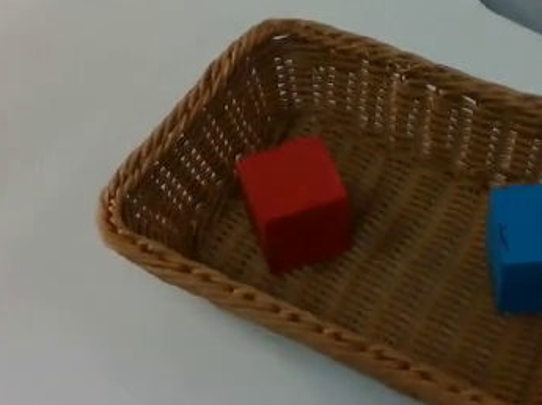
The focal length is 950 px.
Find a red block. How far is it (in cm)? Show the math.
Location: (292, 184)
Edges: (281, 146), (315, 260)
Size in the image = √((315 − 281)² + (260 − 146)²) = 119 px
Physical size ≈ 6.6 cm
Depth = focal length × physical size ÷ size in the image = 950 × 6.6 ÷ 119 = 52.7 cm
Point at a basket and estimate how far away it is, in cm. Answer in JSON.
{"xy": [421, 137], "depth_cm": 57.6}
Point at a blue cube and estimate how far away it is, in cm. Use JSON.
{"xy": [539, 234], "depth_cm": 48.5}
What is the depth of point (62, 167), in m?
0.600
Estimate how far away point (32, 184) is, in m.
0.592
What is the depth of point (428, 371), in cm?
44.4
